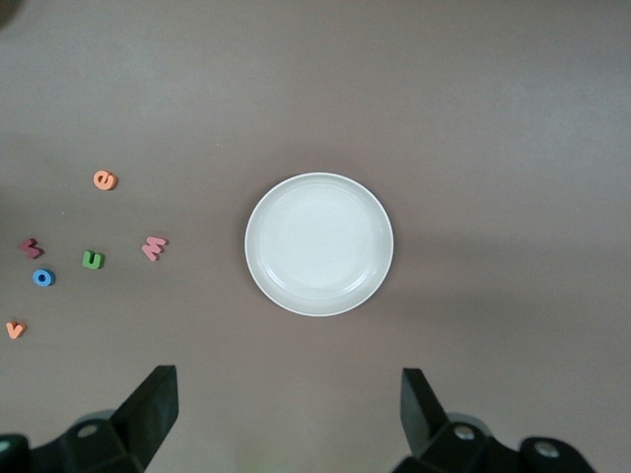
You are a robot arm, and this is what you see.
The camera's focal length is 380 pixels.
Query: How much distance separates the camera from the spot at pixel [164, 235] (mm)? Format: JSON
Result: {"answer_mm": 532}
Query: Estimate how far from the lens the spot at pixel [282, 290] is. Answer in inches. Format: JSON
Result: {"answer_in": 21.2}
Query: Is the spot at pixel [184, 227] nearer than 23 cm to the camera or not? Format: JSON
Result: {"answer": false}
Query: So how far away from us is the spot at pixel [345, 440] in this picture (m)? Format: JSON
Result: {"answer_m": 0.608}
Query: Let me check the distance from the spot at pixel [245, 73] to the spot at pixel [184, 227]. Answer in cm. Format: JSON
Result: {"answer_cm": 22.1}
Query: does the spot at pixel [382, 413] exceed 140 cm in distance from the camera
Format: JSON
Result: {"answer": false}
